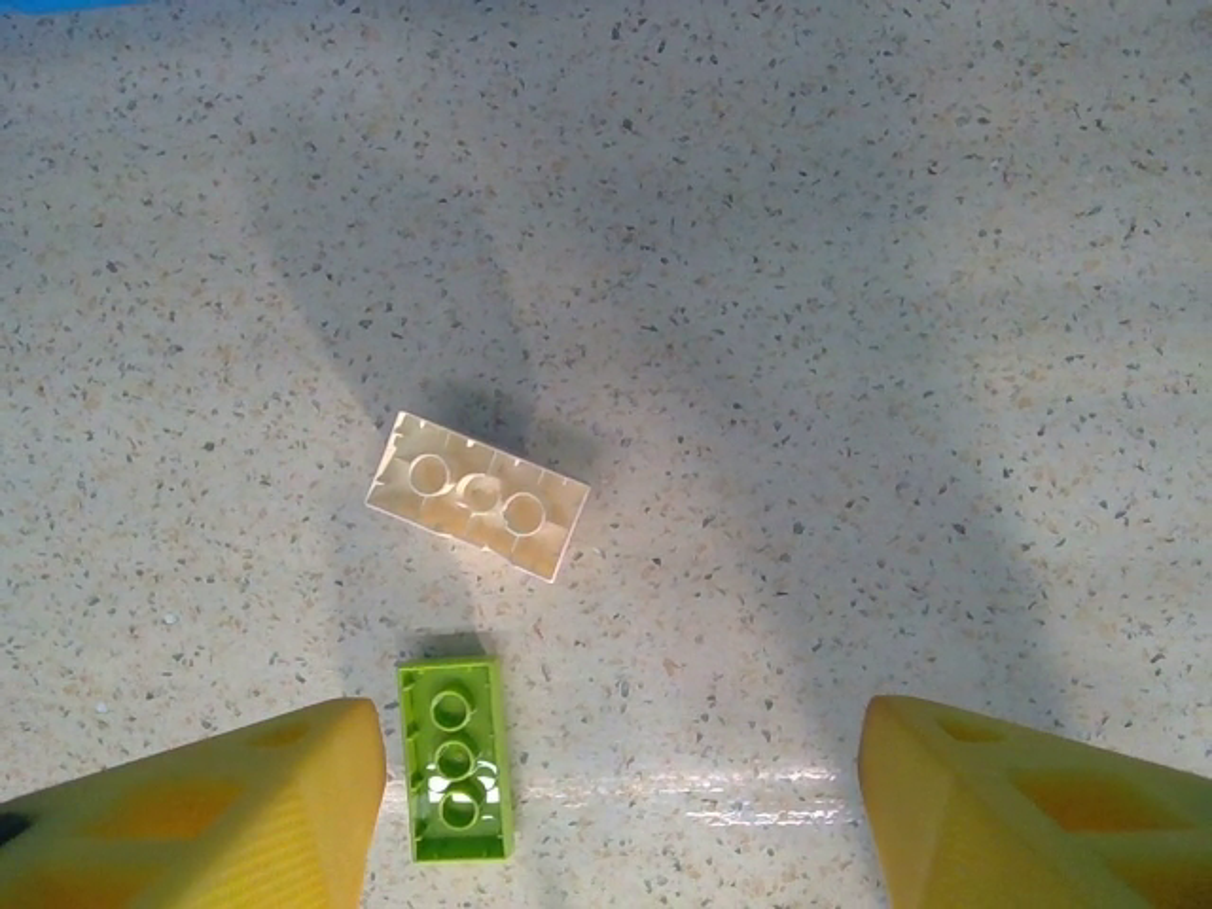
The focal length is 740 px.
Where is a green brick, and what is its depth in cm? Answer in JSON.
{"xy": [457, 756], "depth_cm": 24.0}
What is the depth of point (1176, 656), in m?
0.227
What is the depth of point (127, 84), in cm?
26.2
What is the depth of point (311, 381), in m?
0.255
